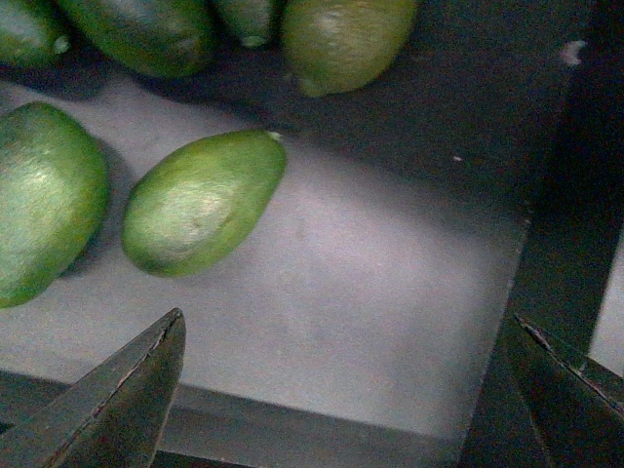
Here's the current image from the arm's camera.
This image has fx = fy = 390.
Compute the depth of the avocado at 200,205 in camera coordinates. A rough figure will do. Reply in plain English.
Its depth is about 165 mm.
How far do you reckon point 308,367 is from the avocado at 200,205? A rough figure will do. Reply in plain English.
Estimated: 115 mm.
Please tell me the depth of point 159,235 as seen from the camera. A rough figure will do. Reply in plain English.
Somewhere near 164 mm.
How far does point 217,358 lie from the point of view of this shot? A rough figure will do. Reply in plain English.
About 214 mm.
